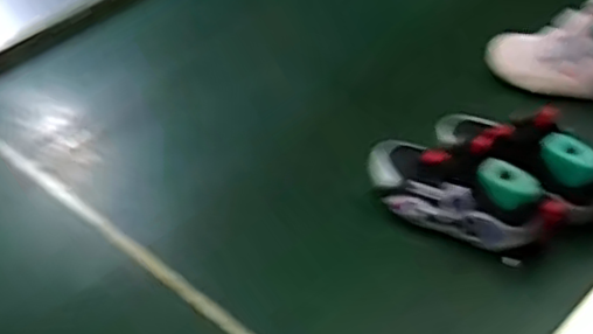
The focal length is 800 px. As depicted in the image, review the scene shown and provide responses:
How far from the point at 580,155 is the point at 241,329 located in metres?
0.330

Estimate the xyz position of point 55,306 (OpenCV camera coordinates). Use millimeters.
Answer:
(-218, 130, 769)

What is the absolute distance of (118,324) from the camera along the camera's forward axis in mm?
764

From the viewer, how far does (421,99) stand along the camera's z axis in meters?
1.598

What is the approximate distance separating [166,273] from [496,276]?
298 mm

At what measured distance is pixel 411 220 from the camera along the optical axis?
73.8 centimetres

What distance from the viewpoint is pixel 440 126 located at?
31.46 inches

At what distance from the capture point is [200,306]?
71.9 cm

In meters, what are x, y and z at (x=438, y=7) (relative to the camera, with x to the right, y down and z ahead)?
(0.277, -0.308, 1.552)

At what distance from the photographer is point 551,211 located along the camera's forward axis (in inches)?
25.91

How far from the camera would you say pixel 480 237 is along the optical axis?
2.270ft

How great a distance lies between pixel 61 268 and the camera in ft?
2.592

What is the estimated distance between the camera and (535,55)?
0.831 meters

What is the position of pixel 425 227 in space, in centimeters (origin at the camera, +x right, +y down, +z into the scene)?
(11.9, 5.5, 72.8)
